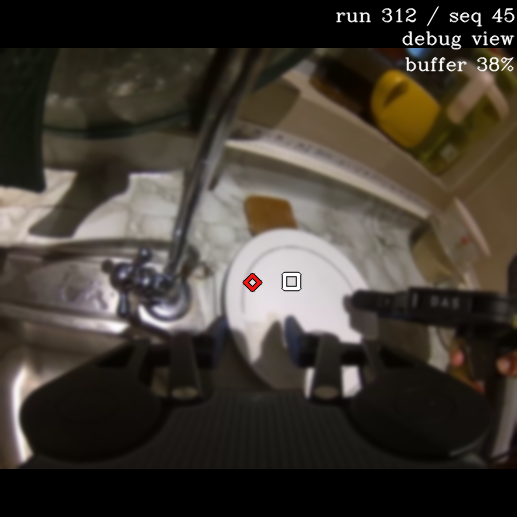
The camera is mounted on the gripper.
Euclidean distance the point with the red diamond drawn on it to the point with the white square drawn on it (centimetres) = 4
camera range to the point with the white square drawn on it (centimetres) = 21
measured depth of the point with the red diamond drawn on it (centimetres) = 19
